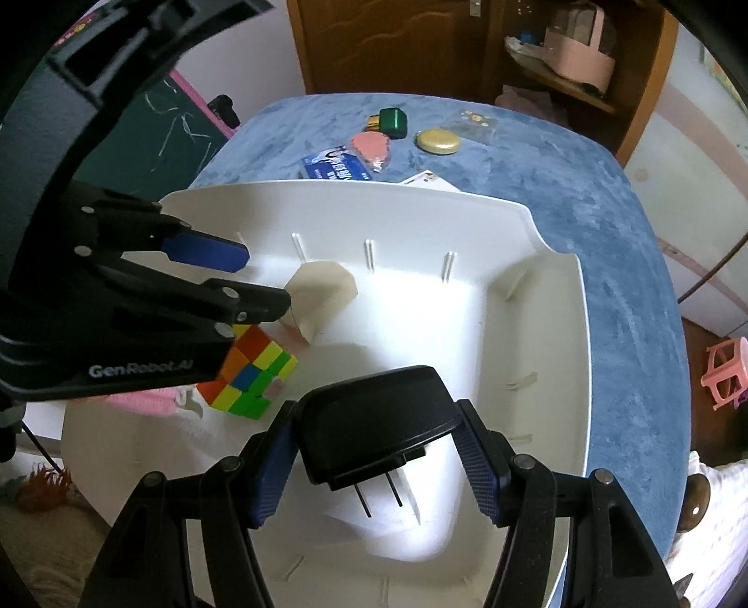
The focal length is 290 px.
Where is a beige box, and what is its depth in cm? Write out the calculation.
Position in the image: (320, 293)
Opposite edges: (290, 328), (341, 265)
Size in the image = sqrt((341 - 290)^2 + (328 - 265)^2) = 81 px
Actual size: about 5.8 cm
Depth = focal length * actual size / size in the image = 290 * 5.8 / 81 = 20.8 cm
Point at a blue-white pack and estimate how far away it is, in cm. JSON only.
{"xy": [334, 166], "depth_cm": 24.4}
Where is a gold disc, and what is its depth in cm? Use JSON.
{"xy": [437, 141], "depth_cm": 28.6}
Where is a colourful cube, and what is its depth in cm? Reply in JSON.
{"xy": [248, 374], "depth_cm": 15.6}
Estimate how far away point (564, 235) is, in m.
0.238
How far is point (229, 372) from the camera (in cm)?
14.6
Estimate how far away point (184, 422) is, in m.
0.189
